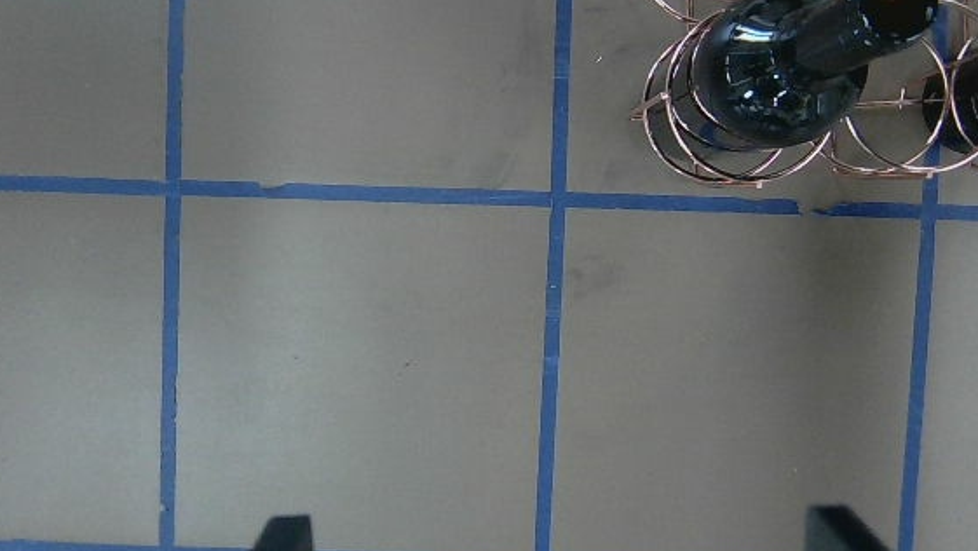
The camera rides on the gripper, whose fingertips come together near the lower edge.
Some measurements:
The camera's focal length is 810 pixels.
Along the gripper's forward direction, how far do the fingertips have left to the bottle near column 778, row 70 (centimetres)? Approximately 17.9 centimetres
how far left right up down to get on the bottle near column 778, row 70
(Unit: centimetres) Right: 10.4 centimetres; up: 10.8 centimetres
